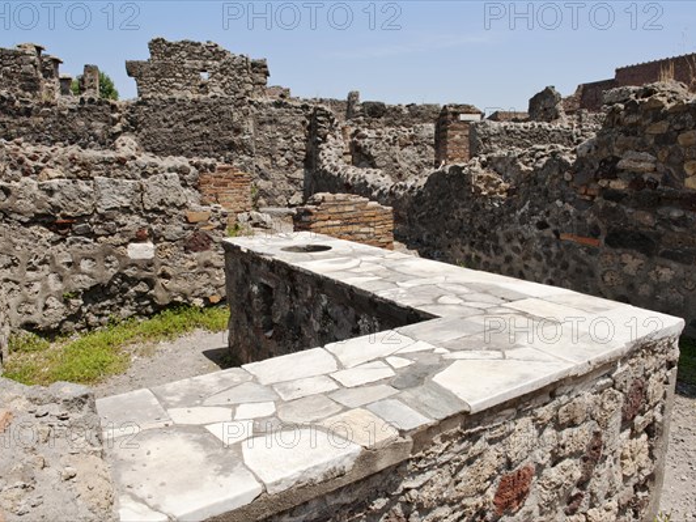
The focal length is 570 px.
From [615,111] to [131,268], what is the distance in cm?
547

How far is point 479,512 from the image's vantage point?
7.32 feet

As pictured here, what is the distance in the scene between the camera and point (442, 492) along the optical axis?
207cm

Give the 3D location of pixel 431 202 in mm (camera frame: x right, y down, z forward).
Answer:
(1354, -959, 9314)

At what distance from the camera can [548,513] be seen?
2523mm

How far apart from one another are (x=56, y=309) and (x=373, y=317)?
153 inches

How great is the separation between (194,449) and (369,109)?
17566mm

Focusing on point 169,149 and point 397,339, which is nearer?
point 397,339

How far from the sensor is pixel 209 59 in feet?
55.8

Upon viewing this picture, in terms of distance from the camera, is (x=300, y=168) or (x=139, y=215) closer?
(x=139, y=215)

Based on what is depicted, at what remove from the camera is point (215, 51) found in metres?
17.0

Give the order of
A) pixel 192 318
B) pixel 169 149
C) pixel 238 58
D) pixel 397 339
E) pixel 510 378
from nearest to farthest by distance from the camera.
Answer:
pixel 510 378, pixel 397 339, pixel 192 318, pixel 169 149, pixel 238 58

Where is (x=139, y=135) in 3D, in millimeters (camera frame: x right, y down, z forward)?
(-4950, -2980, 13601)

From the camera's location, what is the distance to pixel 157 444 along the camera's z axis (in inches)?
71.9

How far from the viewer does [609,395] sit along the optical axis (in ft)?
8.79

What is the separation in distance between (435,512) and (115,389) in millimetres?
3507

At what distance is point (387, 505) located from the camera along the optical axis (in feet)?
6.36

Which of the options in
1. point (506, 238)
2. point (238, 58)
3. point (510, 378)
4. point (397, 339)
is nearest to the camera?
point (510, 378)

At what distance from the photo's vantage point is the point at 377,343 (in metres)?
2.79

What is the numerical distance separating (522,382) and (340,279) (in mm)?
1917

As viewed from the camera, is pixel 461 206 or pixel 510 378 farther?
pixel 461 206

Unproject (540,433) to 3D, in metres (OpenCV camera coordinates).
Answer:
(0.81, 0.72, 2.39)

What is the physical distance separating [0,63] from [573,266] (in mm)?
16269
